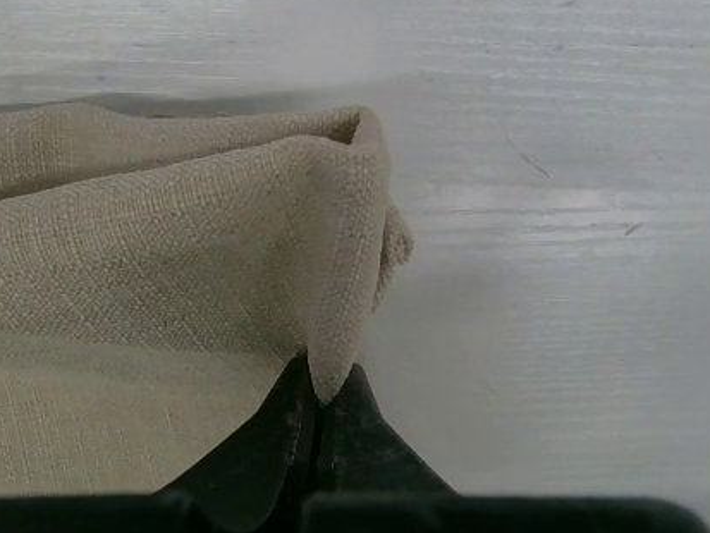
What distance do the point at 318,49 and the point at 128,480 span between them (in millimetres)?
119

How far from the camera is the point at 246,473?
83 mm

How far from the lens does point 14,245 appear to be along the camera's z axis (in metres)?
0.139

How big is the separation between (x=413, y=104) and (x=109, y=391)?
10.0 cm

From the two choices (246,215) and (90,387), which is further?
(90,387)

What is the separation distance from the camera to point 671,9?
0.476 ft

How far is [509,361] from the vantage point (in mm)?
178

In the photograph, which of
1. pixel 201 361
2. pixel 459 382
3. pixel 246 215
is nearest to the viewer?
pixel 246 215

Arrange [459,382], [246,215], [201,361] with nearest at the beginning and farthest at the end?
[246,215] → [201,361] → [459,382]

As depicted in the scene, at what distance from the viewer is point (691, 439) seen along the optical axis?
0.636 feet

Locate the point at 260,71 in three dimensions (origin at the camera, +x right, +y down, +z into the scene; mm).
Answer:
(-20, -42, 146)

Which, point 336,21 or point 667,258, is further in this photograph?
point 667,258

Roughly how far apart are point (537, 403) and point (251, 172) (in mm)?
104

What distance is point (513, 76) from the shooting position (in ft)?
0.490

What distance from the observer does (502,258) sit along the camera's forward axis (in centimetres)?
16.7

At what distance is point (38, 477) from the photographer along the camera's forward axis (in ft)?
0.565

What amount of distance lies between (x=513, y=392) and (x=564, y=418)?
0.062 ft

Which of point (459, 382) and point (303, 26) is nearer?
point (303, 26)

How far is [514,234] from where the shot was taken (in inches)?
6.47

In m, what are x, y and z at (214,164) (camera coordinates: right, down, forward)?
(-0.028, -0.020, 0.135)

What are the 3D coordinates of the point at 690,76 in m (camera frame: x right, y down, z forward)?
(0.075, -0.042, 0.151)

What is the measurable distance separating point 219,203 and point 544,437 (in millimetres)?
115

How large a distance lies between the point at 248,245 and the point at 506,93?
0.066m
